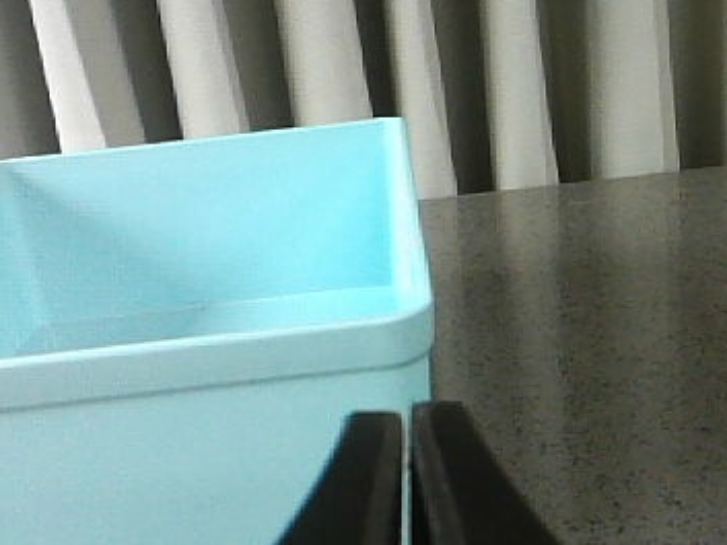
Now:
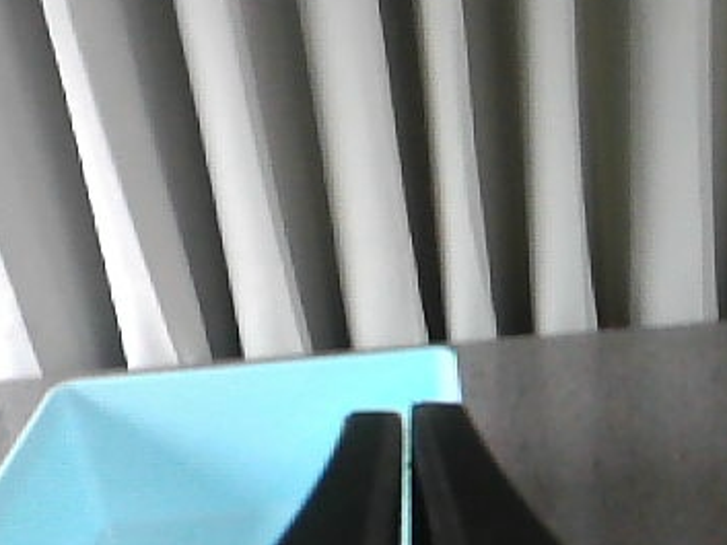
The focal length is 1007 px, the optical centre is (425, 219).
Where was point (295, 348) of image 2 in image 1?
hidden
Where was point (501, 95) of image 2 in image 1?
out of view
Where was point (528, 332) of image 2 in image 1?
[488, 190]
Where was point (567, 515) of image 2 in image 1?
[524, 291]
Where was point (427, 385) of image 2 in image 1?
[377, 162]
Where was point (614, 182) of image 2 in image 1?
[571, 29]
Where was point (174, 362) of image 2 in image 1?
hidden
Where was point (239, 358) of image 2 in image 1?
hidden
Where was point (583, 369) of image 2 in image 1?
[544, 207]
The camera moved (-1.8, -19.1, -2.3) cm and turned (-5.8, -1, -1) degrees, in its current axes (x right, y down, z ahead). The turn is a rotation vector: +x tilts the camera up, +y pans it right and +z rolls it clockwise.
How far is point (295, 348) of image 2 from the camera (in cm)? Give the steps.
Match in image 1: hidden, so can't triangulate
Depth ≈ 80.7 cm
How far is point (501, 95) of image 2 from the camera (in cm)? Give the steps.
Match in image 1: out of view, so can't triangulate
Depth ≈ 74.3 cm
